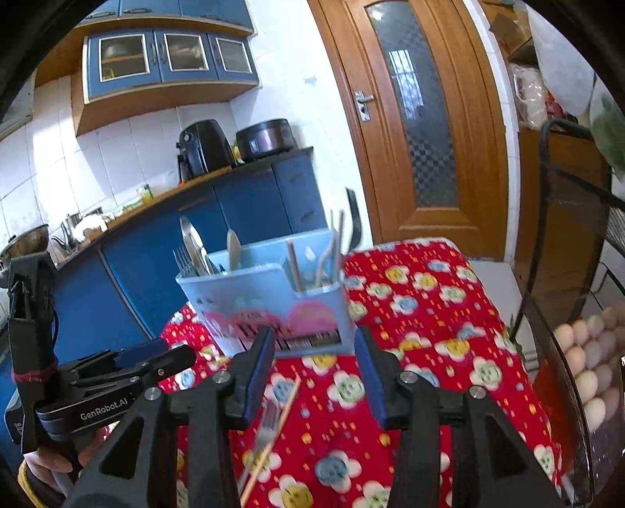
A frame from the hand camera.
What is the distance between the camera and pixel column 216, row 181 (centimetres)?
about 79.2 cm

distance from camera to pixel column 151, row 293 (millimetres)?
about 601 mm

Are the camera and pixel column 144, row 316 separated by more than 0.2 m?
yes

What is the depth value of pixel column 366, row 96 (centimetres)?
about 102.2 cm

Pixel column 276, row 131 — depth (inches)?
about 43.6 in

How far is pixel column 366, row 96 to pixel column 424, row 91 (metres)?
about 0.319 m

